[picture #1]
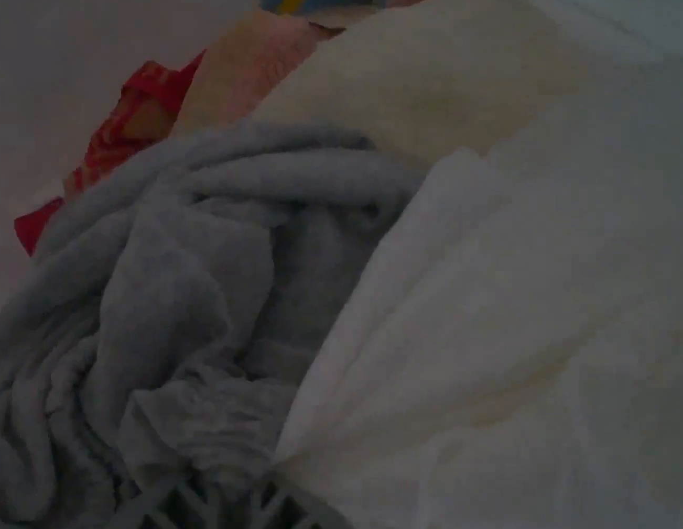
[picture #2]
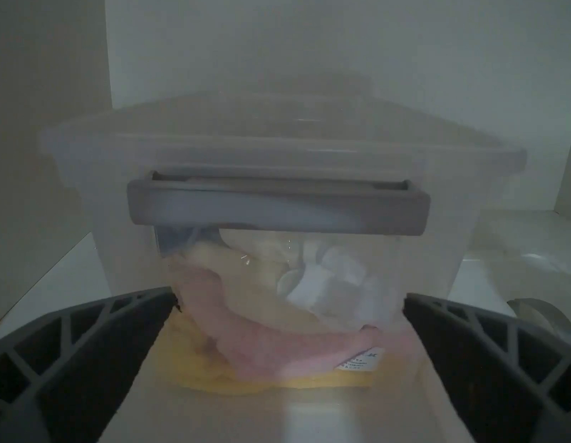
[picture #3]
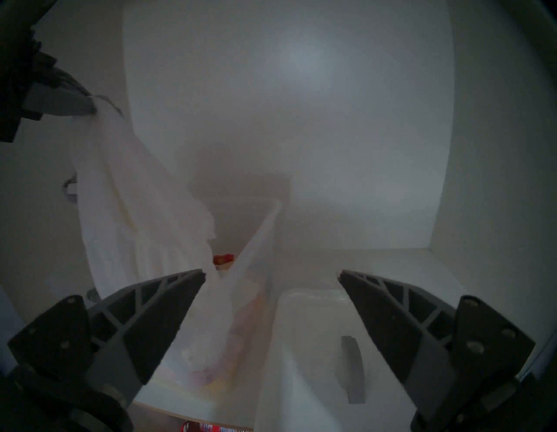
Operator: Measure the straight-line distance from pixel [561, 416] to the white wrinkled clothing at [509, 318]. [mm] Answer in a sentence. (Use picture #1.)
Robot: They're about 29 millimetres apart.
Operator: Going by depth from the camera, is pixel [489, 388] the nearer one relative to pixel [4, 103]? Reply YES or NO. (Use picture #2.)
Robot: YES.
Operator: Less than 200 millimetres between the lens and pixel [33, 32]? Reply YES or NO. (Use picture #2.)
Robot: NO.
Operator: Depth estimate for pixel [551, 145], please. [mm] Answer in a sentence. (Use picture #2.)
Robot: It's roughly 683 millimetres from the lens.
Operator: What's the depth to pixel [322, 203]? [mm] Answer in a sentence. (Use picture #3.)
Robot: I'd estimate 660 millimetres.
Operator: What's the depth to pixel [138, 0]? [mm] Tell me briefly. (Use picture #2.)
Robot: 546 millimetres or so.
